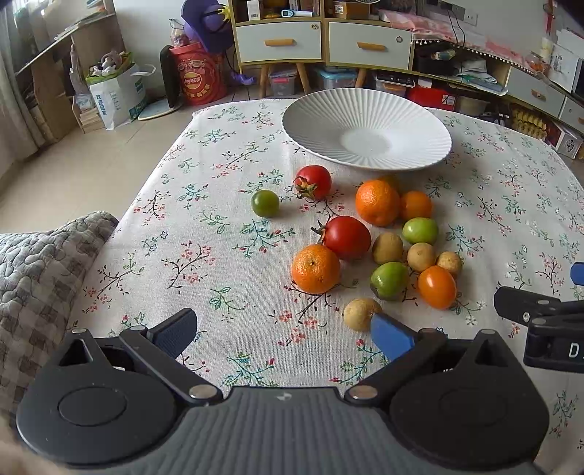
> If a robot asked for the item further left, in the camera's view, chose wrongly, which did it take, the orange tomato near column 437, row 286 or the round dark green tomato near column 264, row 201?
the orange tomato
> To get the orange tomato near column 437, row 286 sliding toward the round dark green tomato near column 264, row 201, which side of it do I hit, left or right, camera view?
right
